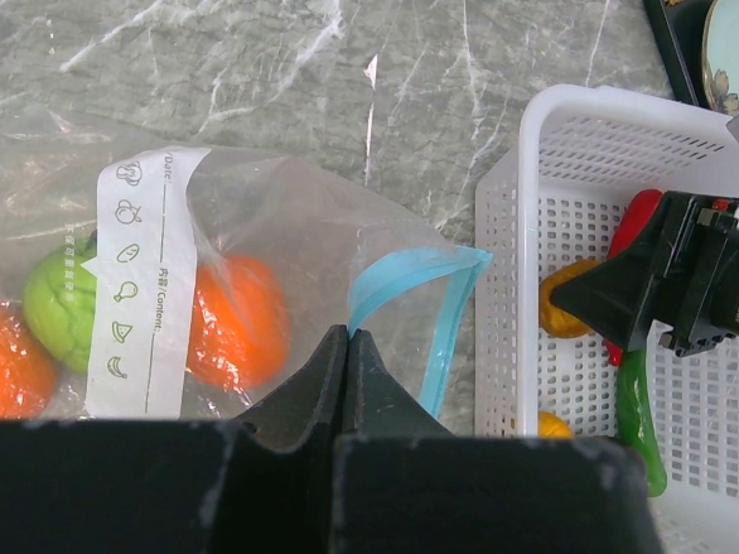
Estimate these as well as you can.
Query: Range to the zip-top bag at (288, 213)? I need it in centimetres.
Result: 32.9
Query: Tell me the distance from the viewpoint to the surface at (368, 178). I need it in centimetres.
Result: 35.8
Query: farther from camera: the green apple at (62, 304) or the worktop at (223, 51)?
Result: worktop
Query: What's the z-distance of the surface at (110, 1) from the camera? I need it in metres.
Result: 0.293
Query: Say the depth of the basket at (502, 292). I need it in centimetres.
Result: 33.1
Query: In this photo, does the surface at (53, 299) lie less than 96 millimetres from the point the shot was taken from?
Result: no
